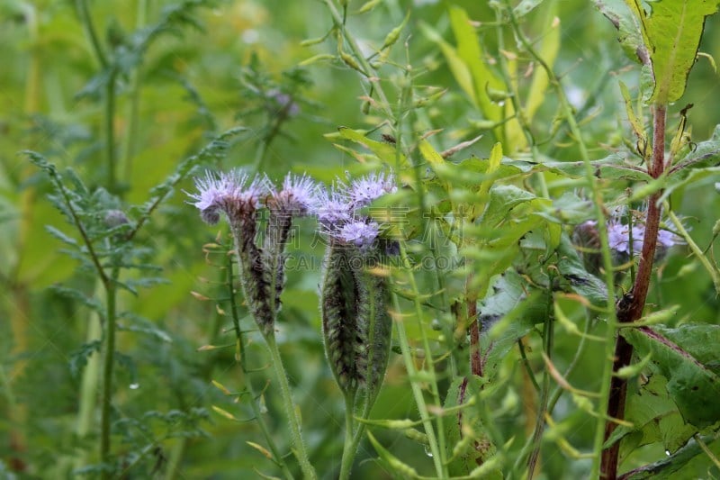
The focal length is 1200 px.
which one closer to camera, the reddish-brown stem at (x=635, y=300) or the yellowish-green leaf at (x=475, y=62)?
Answer: the reddish-brown stem
Estimate how far from the lens the slender green stem at (x=428, y=356) is.
Answer: 36.8 cm
What's the distance from my viewpoint to the surface at (x=441, y=227)?
Answer: 41.0 cm
What's nearer the camera in this picture, the surface at (x=39, y=261) or the surface at (x=337, y=326)?
Answer: the surface at (x=337, y=326)
Tell me the distance between the camera and the surface at (x=691, y=353).
Answer: 39.0 cm
